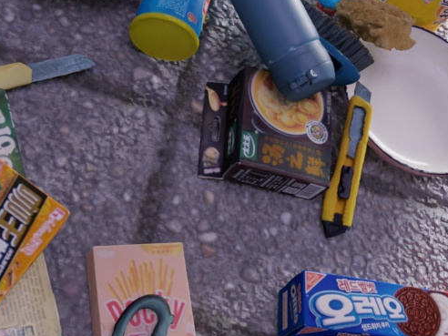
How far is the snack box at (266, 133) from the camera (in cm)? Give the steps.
Edges: (199, 145), (334, 145)
Actual size across the line of sight ≈ 13.7 cm
Apparent size = 334 − 199 = 135 px
Focal length ≈ 840 px
Depth = focal length × actual size ÷ apparent size = 840 × 13.7 ÷ 135 = 85.2 cm
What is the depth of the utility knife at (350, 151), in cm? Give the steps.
Edges: (362, 83), (331, 237)
Actual size across the line of sight ≈ 16.2 cm
Apparent size = √((362 − 331)² + (237 − 83)²) = 157 px
Depth = focal length × actual size ÷ apparent size = 840 × 16.2 ÷ 157 = 86.7 cm
